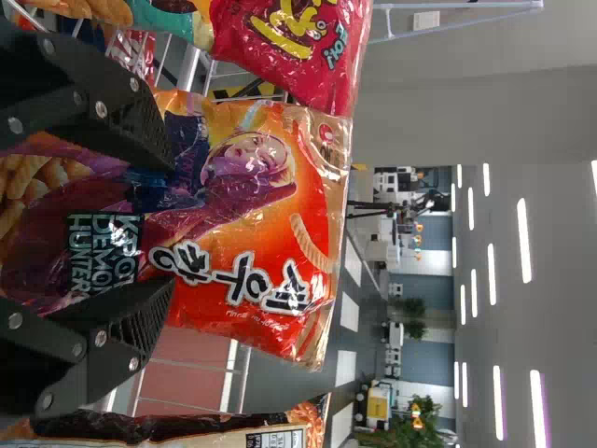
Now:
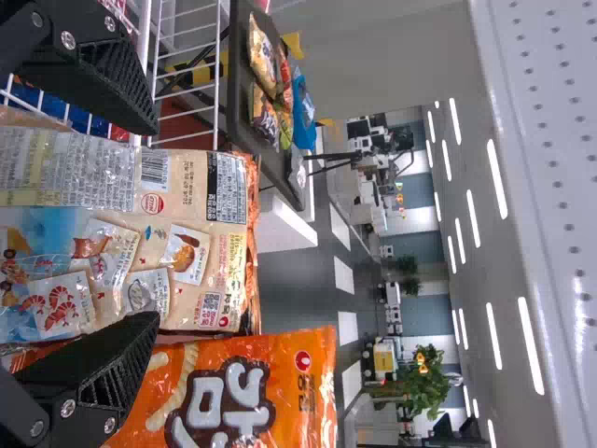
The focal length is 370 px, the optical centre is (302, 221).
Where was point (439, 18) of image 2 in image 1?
[497, 82]
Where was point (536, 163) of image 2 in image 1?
out of view
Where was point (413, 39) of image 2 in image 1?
[465, 99]
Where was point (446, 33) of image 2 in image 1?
[501, 97]
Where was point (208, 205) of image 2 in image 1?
out of view
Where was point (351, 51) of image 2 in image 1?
[397, 101]
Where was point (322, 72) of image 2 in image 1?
[363, 117]
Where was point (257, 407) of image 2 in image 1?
out of view
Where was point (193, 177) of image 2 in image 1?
out of view
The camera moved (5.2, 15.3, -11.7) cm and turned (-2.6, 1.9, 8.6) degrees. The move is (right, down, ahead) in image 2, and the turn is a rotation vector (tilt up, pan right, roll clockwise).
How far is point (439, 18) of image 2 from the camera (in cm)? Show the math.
In image 1: (497, 82)
Lens distortion: small
With the camera's turn undone = (497, 82) rotated by (2.6, -1.9, -8.6) degrees = (461, 38)
Parallax in x = 461 − 439 = 22 px
Pixels from centre = 461 − 302 = 159 px
Depth = (focal length × move right − pixels from centre × move ahead) / parallax = (370 × 5.2 − 159 × (-11.7)) / 22 = (1924 − (-1860.3)) / 22 = 3784.3 / 22 = 172.0 cm
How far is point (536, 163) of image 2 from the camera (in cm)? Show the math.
In image 1: out of view, so can't triangulate
Depth ≈ 26.8 cm
